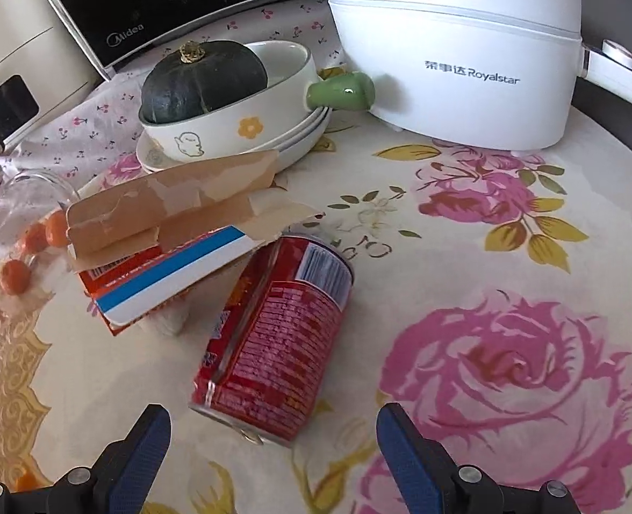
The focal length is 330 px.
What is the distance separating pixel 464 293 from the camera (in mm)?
164

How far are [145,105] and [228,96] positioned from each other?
2.69 inches

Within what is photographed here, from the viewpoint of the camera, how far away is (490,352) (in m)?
0.14

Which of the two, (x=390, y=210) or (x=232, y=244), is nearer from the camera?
(x=232, y=244)

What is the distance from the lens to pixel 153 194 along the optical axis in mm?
137

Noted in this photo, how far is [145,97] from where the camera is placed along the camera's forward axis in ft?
0.68

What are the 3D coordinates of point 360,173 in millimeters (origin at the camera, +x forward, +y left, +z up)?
(237, -33, 61)

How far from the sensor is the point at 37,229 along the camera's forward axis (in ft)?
0.90

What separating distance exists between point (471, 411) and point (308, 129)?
0.20 metres

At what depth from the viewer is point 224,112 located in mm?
196

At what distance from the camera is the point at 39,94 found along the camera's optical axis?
0.28 metres

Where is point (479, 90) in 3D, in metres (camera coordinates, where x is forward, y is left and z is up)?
(0.185, -0.111, 0.117)

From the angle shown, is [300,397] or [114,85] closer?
[300,397]

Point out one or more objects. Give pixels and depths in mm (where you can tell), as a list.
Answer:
- red can (278,342): 118 mm
- white electric pot (461,41)
- dark squash (202,80): 198 mm
- torn red carton (165,271): 115 mm
- table (622,244)

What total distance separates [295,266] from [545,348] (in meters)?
0.13

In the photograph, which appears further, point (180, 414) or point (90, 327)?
point (90, 327)

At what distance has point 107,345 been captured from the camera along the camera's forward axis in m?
0.19

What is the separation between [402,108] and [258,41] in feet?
0.70
